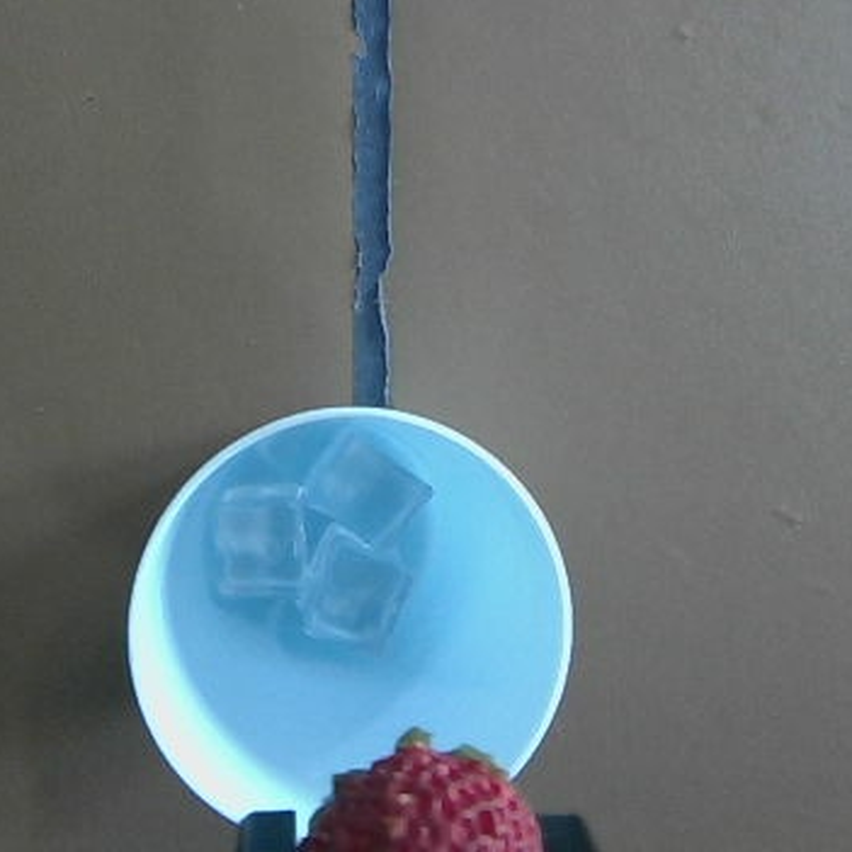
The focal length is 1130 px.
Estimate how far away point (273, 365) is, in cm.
28.3
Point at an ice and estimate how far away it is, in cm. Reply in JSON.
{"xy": [263, 537], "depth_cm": 27.1}
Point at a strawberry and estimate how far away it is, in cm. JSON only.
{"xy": [423, 802], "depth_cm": 14.5}
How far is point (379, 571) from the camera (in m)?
0.27
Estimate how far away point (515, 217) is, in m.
0.29
